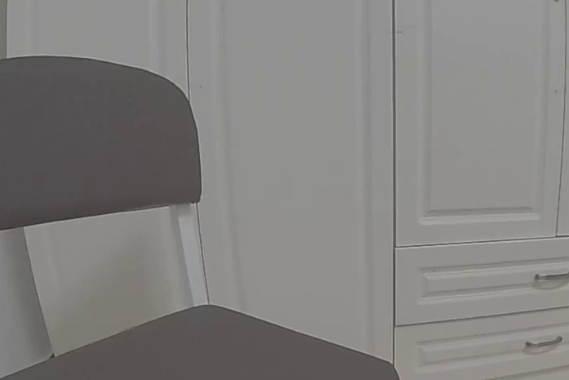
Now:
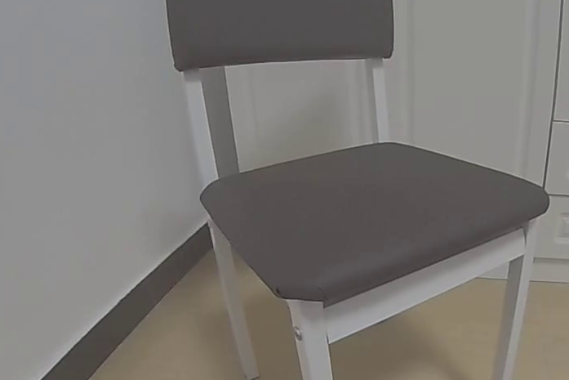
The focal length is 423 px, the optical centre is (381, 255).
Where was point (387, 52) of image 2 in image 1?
[194, 196]
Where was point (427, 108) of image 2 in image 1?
[254, 247]
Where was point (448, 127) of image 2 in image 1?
[280, 266]
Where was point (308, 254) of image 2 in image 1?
out of view
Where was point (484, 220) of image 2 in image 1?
out of view
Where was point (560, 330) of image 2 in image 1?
out of view
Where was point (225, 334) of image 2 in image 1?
out of view
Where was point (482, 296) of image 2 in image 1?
out of view
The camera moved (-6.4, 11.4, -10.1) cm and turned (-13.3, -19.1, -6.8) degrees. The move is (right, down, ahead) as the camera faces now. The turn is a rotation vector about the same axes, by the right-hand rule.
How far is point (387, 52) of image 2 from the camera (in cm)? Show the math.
Same point in image 1: (194, 196)
Lens distortion: too large to triangulate
Depth ≈ 72.8 cm
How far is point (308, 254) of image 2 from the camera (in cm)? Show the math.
Same point in image 1: out of view, so can't triangulate
Depth ≈ 39.7 cm
